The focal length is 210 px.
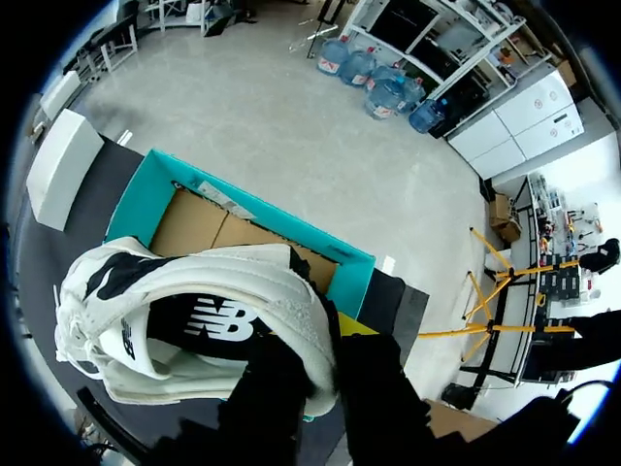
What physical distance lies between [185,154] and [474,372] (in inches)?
128.39

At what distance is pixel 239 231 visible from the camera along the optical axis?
384 mm

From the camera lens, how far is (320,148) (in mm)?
1383

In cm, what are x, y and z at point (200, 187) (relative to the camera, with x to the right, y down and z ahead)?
(-21.0, -8.6, 28.9)

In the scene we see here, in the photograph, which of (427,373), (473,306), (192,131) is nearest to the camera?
(192,131)

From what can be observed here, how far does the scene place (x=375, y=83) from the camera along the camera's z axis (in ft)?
5.015

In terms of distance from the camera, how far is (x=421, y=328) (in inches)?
54.53

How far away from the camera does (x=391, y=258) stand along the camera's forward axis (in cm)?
139.8

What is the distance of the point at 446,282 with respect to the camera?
5.085 feet

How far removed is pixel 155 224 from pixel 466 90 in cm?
249.5

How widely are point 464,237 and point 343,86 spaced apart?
1950 mm

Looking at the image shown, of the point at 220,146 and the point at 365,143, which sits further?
the point at 365,143

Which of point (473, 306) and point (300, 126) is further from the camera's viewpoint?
point (473, 306)

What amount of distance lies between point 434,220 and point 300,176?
1.199 meters

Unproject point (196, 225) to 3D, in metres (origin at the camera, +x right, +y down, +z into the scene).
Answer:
(-0.260, -0.027, 0.353)

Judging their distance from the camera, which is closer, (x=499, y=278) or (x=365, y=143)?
(x=365, y=143)

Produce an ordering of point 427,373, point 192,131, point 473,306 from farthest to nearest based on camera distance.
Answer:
point 473,306 > point 427,373 > point 192,131

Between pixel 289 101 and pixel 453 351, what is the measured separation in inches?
107.14

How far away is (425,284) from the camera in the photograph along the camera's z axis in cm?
146.3

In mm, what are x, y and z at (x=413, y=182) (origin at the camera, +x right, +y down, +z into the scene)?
(776, -499, 1623)

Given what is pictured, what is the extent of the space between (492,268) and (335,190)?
2000mm

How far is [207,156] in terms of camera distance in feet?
3.634

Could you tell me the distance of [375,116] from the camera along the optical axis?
1.617 m
